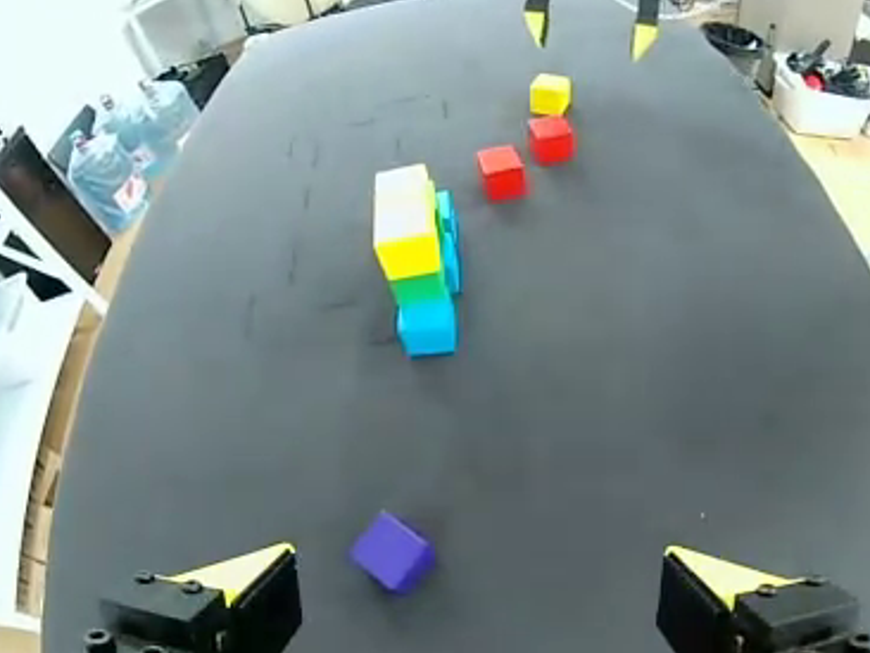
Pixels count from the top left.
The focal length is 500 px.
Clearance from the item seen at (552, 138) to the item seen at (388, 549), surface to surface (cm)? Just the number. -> 30.0
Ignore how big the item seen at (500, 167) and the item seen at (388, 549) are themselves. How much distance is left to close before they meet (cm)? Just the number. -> 24.8
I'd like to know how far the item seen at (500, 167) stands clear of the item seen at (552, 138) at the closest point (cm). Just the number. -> 2.4
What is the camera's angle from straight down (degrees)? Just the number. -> 35
